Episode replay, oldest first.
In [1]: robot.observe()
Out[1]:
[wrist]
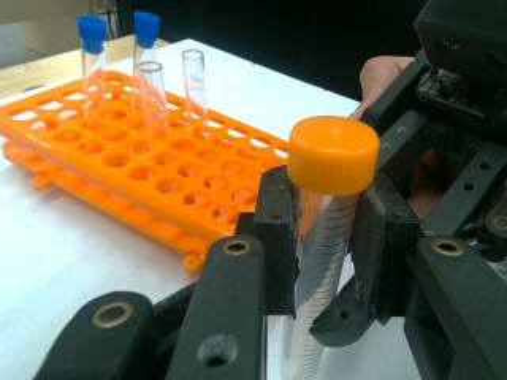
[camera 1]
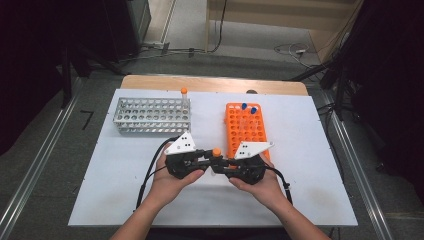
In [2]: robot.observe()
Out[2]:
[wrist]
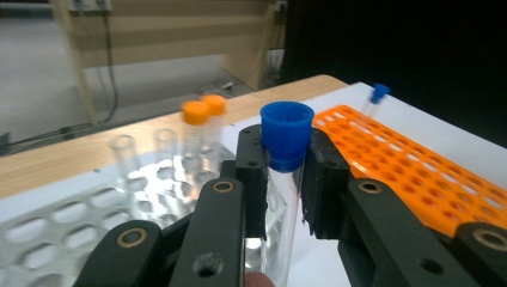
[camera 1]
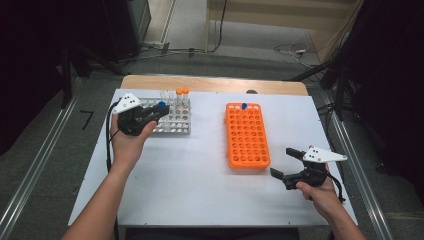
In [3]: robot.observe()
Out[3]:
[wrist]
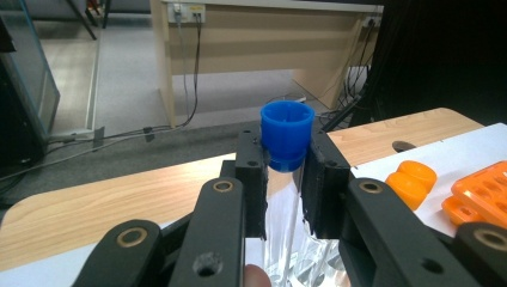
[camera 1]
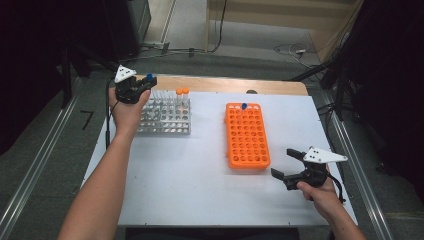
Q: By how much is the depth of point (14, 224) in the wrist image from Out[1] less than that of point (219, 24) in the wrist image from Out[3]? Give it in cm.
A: 106.6 cm
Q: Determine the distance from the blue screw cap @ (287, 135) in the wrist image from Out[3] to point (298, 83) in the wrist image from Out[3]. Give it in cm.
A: 231.1 cm
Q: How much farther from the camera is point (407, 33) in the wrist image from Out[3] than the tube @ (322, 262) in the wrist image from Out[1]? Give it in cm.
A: 115.9 cm
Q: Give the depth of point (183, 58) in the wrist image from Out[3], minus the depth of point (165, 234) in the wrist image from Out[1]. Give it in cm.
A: 111.8 cm
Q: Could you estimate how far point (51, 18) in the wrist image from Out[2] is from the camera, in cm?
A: 300.6 cm
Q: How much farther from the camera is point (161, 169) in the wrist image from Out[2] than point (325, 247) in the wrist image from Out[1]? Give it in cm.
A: 22.4 cm
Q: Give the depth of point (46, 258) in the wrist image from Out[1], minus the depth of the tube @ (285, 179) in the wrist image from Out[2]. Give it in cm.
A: 14.4 cm
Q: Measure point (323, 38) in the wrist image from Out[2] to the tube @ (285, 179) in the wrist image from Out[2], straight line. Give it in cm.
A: 151.0 cm
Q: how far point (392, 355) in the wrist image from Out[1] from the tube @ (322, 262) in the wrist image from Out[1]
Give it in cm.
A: 16.4 cm
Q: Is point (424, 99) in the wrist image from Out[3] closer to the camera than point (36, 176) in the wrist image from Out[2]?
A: no
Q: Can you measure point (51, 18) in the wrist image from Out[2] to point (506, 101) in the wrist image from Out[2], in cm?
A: 408.0 cm
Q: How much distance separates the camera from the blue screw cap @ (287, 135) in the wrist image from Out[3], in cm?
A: 8.9 cm
